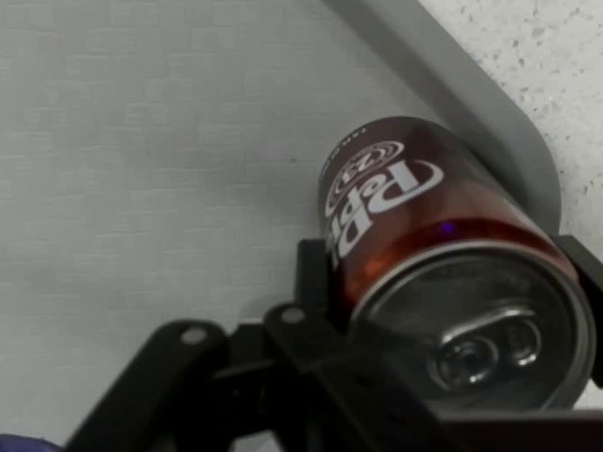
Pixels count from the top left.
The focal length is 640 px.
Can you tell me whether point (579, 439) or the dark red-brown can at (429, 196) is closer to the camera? Going with point (579, 439).
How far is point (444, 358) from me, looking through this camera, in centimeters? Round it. I'd say 14 centimeters.
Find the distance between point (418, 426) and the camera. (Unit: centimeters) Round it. Somewhere near 9 centimeters.
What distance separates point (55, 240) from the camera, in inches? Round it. Somewhere near 10 inches.
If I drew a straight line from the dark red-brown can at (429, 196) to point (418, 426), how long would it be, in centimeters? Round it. The distance is about 7 centimeters.
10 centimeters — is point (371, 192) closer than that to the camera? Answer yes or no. no
